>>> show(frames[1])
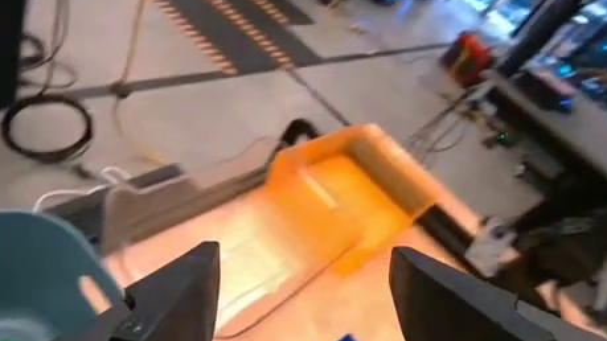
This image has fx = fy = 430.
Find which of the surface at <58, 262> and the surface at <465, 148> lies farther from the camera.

The surface at <465, 148>

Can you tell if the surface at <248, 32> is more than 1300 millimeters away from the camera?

Yep

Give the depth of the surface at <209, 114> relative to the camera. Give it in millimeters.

2089 millimeters

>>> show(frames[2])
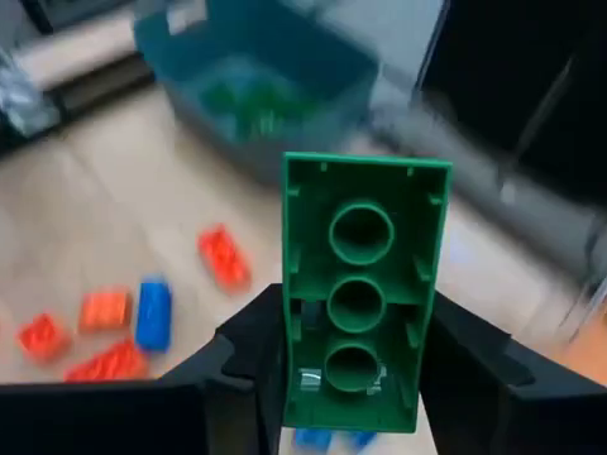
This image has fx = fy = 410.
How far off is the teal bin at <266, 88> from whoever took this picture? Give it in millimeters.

590 millimeters

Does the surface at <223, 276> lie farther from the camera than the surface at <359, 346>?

Yep

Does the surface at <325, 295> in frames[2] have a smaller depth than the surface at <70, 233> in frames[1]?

Yep

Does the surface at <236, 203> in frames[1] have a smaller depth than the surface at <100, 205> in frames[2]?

Nope

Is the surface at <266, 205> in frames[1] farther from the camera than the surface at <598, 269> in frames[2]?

Yep

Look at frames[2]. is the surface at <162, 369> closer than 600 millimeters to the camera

Yep

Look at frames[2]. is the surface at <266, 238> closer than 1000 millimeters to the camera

Yep

